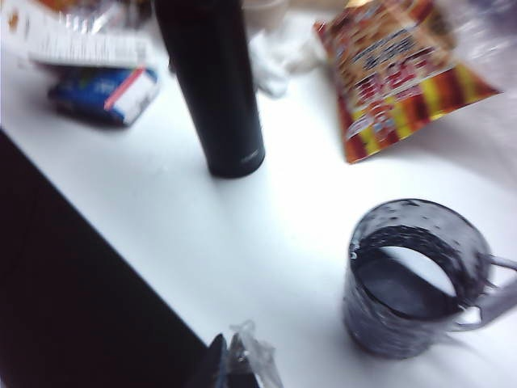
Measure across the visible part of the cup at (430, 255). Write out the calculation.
Actual size ≈ 9.1 cm
Edges: (430, 201), (430, 345)
Size in the image = 345 - 201 = 144 px
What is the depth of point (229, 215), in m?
0.36
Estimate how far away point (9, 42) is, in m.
0.43
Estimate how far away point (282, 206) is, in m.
0.36
